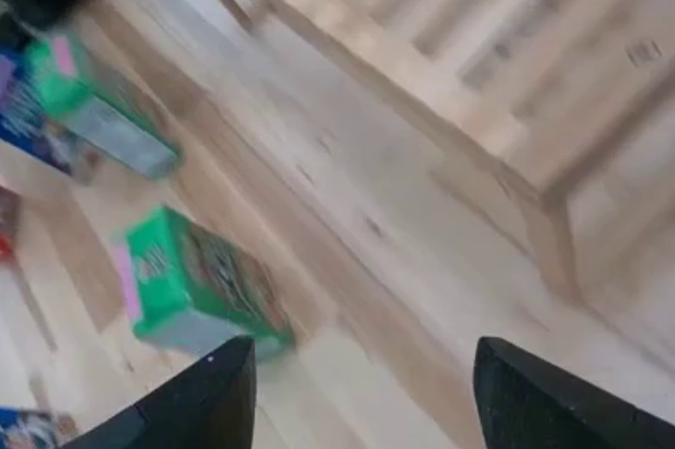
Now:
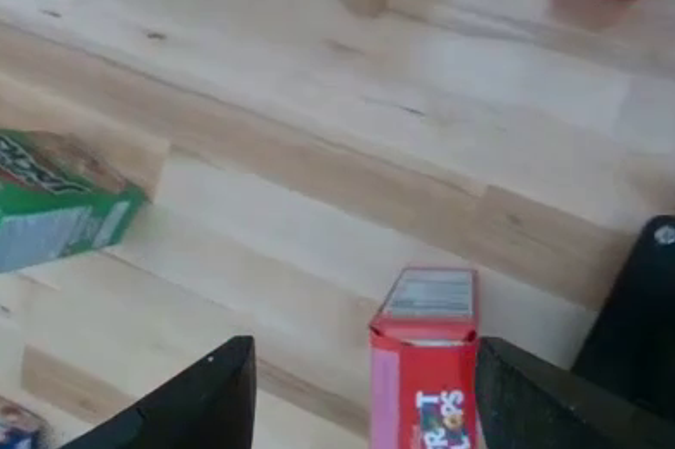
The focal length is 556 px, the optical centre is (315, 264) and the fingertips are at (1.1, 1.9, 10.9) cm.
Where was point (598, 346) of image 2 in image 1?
out of view
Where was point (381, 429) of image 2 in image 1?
out of view
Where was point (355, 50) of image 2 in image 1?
[538, 322]
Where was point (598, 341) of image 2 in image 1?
out of view
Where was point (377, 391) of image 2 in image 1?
out of view
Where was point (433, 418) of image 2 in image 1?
out of view
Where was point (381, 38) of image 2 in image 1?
[565, 324]
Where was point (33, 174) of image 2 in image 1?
[226, 284]
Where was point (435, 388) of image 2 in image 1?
out of view
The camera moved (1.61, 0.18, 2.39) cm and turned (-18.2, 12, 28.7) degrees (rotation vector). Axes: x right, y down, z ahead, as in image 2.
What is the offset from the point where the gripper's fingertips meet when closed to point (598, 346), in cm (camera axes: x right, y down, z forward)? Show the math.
Same point in image 1: out of view, so can't triangulate
Depth by eye: about 28.2 cm
Right of the camera: about 14.5 cm
Down from the camera: about 4.2 cm
Offset = (right, down, depth) - fingertips = (14.5, 4.2, 28.2) - (1.1, 1.9, 10.9) = (13.4, 2.3, 17.3) cm
Between the fingers? no
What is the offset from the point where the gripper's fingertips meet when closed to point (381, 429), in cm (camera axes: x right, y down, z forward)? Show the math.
Same point in image 1: out of view, so can't triangulate
Depth by eye: about 21.8 cm
Right of the camera = (x - centre x) * depth / focal length = (381 - 315) * 21.8 / 556 = 2.6 cm
Down from the camera = (y - centre y) * depth / focal length = (429 - 264) * 21.8 / 556 = 6.5 cm
Offset = (right, down, depth) - fingertips = (2.6, 6.5, 21.8) - (1.1, 1.9, 10.9) = (1.5, 4.6, 10.9) cm
Between the fingers? no
